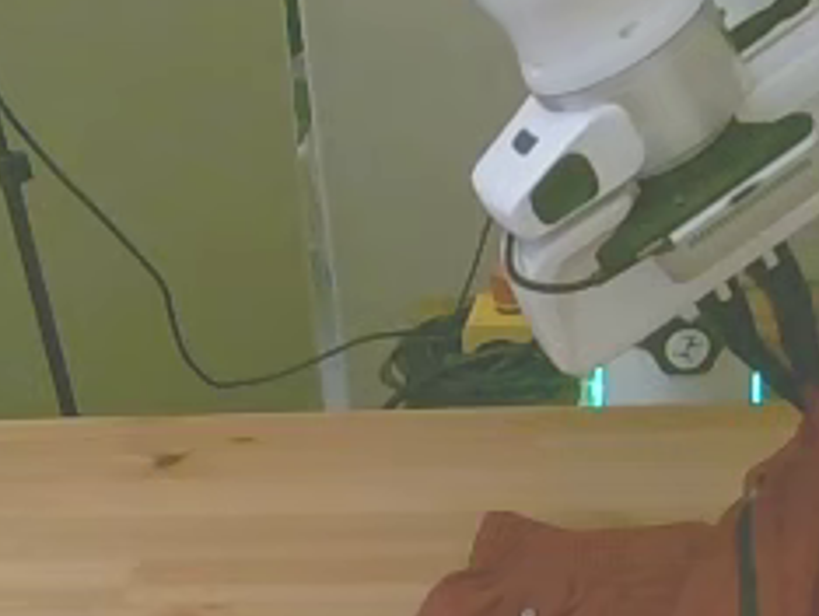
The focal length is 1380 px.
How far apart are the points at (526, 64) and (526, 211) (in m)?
0.062
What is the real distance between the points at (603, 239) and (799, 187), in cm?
9.6
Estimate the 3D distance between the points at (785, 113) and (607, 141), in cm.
9.6
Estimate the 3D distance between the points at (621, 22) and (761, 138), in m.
0.102
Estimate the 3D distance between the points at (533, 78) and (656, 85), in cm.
5.4
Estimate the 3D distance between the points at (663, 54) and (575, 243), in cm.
9.3
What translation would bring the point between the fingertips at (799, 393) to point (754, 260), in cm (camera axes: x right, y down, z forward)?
-3.5, -5.9, -5.6
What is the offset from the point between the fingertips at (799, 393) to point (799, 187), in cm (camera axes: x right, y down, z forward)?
-1.8, -8.9, -7.6
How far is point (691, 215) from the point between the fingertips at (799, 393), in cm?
13.1
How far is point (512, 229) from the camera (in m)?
0.600
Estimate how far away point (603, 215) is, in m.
0.610
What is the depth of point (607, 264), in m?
0.633
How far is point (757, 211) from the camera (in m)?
0.640
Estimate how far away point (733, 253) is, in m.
0.647
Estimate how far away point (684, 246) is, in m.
0.639
